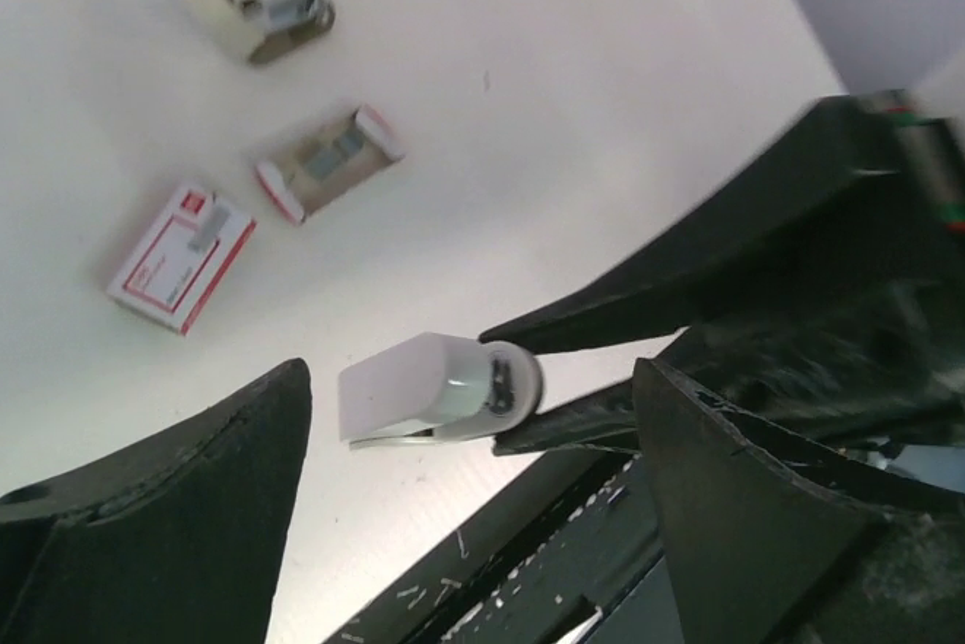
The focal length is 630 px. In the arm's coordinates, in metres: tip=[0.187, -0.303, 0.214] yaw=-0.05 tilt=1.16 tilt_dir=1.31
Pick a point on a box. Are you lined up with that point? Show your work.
Box: pixel (168, 276)
Going straight down, the gripper lands at: (437, 382)
Offset right in the image: about -0.073 m
Offset up in the image: about 0.062 m
Image right, in the arm's axes = (cos(yaw), sin(yaw)) = (cos(-0.05), sin(-0.05)) = (0.999, -0.050)
Image up, in the arm's axes = (-sin(yaw), cos(yaw)) = (0.050, 0.999)
Move = offset right * image right + offset up * image up = -0.073 * (0.999, -0.050) + 0.062 * (0.050, 0.999) = (-0.070, 0.066) m
Target = tip + move = (0.187, -0.303) + (-0.070, 0.066) = (0.117, -0.237) m
Length of the move = sqrt((-0.070)^2 + 0.066^2) = 0.096 m
Lined up (within 0.02 m)? 0.096 >= 0.02, so no
